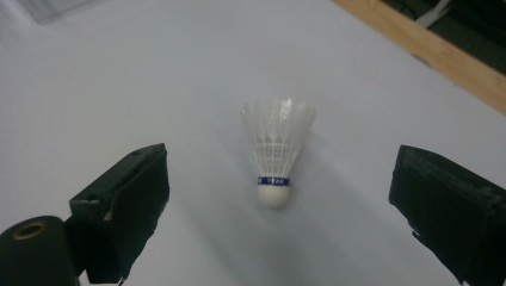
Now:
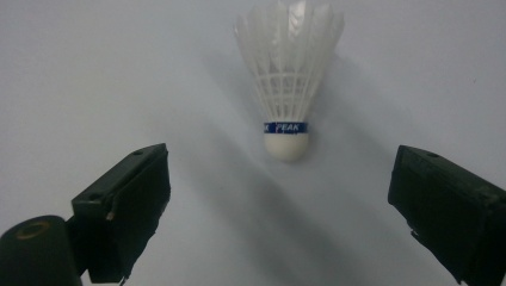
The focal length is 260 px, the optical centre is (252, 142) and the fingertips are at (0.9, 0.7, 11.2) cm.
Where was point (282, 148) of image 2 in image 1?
[271, 195]
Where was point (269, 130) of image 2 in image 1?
[261, 182]
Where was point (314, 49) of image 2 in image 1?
[296, 129]
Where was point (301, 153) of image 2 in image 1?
[284, 201]
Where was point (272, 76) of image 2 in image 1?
[266, 145]
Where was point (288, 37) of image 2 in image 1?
[279, 120]
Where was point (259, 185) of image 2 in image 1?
[250, 225]
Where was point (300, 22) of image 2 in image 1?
[287, 111]
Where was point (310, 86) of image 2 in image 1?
[293, 153]
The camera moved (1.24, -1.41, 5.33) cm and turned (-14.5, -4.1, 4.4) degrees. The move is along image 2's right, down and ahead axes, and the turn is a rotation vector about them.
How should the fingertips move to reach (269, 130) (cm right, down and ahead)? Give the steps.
In image 1: (261, 182)
Lens distortion: small
With the camera's turn undone = (261, 182) rotated by (14.5, 4.1, -4.4) degrees = (280, 114)
Parallax in y = 114 - 130 = -16 px
Pixels from centre = 114 - 142 = -28 px
Depth = (focal length * move down - pixels from centre * move ahead) / parallax = (260 * (-1.41) - (-28) * 5.33) / (-16) = (-366.6 - (-149.24)) / (-16) = -217.36 / (-16) = 13.6 cm
Right of the camera = (x - centre x) * depth / focal length = (269 - 252) * 13.6 / 260 = 0.9 cm
Down from the camera = (y - centre y) * depth / focal length = (130 - 142) * 13.6 / 260 = -0.6 cm
From the fingertips = (right, down, depth) - fingertips = (0.9, -0.6, 13.6) - (0.9, 0.7, 11.2) = (0.0, -1.3, 2.4) cm
Between the fingers? no
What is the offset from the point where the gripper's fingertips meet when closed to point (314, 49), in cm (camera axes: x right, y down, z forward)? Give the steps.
In image 1: (296, 129)
Lens distortion: small
With the camera's turn undone = (296, 129) rotated by (14.5, 4.1, -4.4) degrees = (314, 56)
Parallax in y = 56 - 49 = 7 px, too small to triangulate
Estimated depth ≈ 12.9 cm
Right of the camera = (x - centre x) * depth / focal length = (314 - 252) * 12.9 / 260 = 3.1 cm
Down from the camera = (y - centre y) * depth / focal length = (49 - 142) * 12.9 / 260 = -4.6 cm
From the fingertips = (right, down, depth) - fingertips = (3.1, -4.6, 12.9) - (0.9, 0.7, 11.2) = (2.2, -5.3, 1.7) cm
Between the fingers? no
